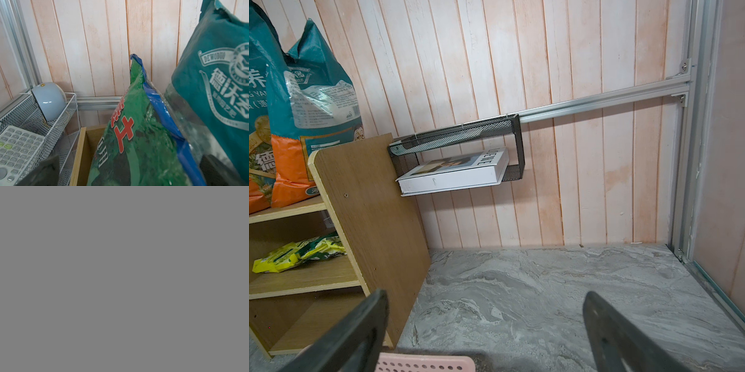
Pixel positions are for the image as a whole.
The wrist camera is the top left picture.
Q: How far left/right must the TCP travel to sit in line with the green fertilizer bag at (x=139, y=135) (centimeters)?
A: 0.8cm to the right.
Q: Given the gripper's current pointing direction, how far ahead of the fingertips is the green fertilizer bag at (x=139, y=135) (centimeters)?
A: 3.1cm.
